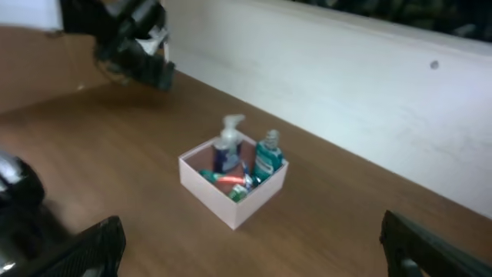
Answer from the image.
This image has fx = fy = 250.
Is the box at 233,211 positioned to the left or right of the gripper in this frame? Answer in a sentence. To line up with the box at 233,211, the gripper must shift left.
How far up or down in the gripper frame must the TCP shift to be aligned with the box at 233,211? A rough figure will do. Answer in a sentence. The TCP, moving up or down in gripper coordinates to center on the box at 233,211, needs to go 29cm down.
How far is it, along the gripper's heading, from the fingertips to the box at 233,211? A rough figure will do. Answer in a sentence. Projected onto the approach axis, the distance from the fingertips to the box at 233,211 comes to 34cm.
